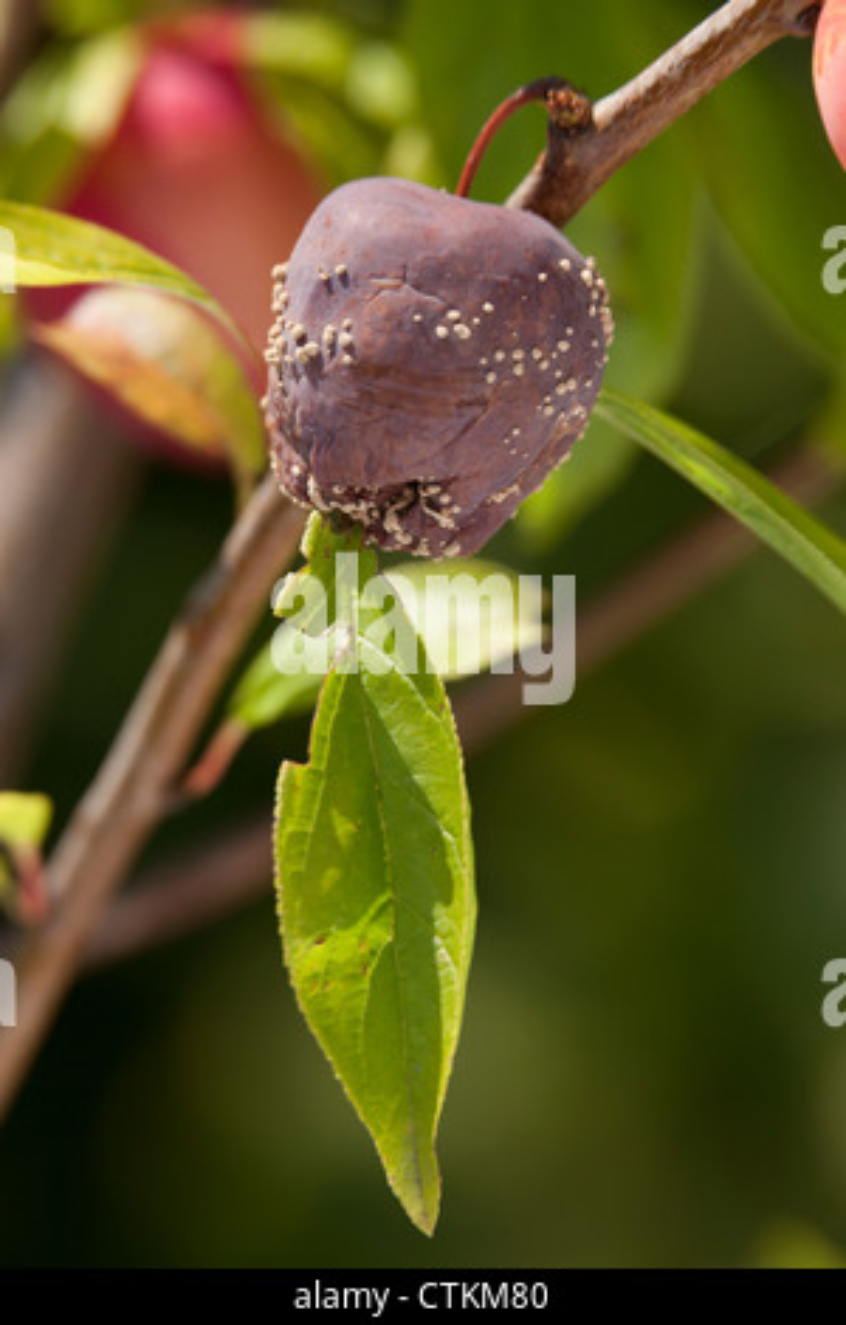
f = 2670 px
### how wide would u say the green leaf @ (379, 889) is
Give it in centimeters. A rough figure will do. Don't use digits.
Two centimetres

### how wide would u say the brown fruit is
Give it in centimeters. A rough figure will do. Don't use digits.
Three centimetres

### what depth is the fruit stem at
Give it in centimeters. A rough figure will do. Don't use digits.
Twenty-seven centimetres

### Determine the length of the green leaf @ (379, 889). Give it in centimeters. A rough figure will do. Don't use digits.
Seven centimetres

